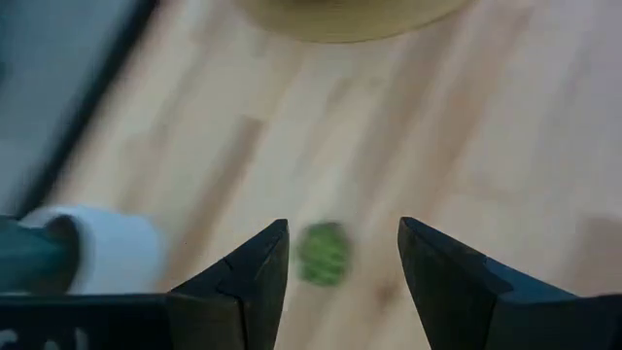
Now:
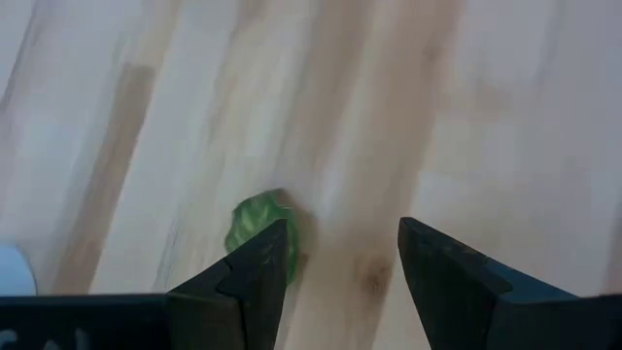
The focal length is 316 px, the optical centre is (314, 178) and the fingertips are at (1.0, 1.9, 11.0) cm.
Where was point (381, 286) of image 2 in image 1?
[392, 297]
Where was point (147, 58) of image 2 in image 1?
[259, 115]
